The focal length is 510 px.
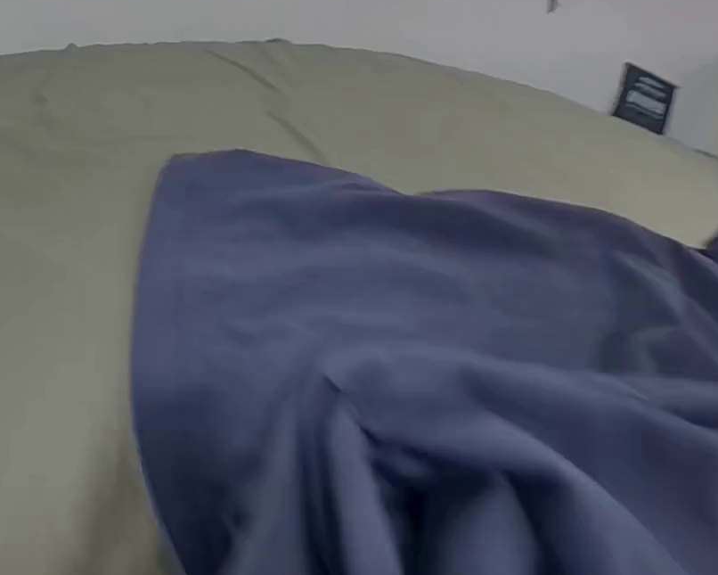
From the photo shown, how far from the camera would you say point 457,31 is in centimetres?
93.1

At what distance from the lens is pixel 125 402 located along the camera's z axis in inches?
6.14

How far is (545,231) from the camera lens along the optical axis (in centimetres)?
29.3

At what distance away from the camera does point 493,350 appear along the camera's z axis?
0.204 meters

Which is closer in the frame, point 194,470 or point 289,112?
point 194,470

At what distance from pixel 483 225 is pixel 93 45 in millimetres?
699

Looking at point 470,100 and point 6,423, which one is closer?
point 6,423

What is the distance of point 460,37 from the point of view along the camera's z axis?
3.079 ft

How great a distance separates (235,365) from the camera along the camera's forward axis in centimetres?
17.6

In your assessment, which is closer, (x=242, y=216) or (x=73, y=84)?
(x=242, y=216)

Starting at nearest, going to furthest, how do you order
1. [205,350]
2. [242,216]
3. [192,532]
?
[192,532] < [205,350] < [242,216]

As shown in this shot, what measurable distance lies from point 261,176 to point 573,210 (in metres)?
0.196

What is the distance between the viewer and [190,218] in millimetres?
248

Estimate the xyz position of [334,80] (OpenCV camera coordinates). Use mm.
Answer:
(-17, -243, 577)

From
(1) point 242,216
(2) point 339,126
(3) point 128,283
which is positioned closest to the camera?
(3) point 128,283

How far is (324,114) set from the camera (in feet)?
1.478

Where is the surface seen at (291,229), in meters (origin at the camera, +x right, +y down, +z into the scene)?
(-0.032, -0.029, 0.254)

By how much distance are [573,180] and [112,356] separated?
44.0cm

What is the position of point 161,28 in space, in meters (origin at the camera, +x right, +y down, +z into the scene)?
(-0.306, -0.478, 0.796)

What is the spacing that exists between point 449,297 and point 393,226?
0.185 feet

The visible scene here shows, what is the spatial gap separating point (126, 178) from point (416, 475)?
249mm

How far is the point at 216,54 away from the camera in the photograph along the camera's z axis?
2.085 ft

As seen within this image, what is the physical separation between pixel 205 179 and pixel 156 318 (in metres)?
0.119
